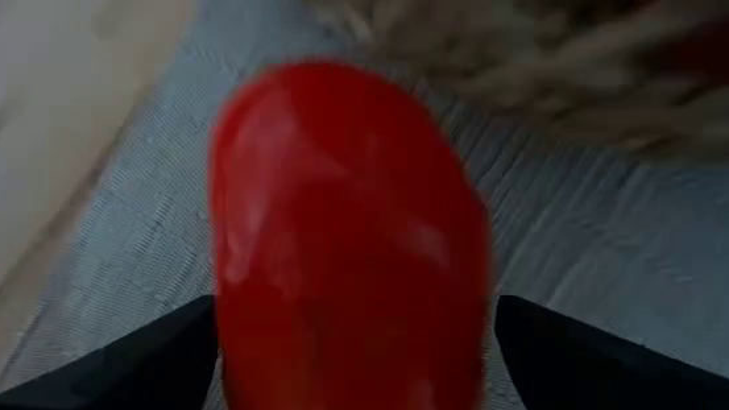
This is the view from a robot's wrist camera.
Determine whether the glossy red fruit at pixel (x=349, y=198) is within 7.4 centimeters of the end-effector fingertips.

Yes

